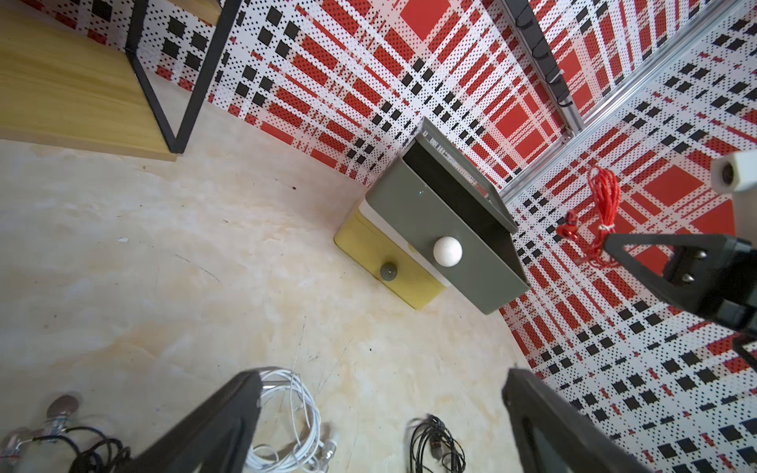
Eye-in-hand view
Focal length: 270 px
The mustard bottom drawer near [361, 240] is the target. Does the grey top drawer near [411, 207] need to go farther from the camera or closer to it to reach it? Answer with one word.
farther
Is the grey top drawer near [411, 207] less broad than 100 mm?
yep
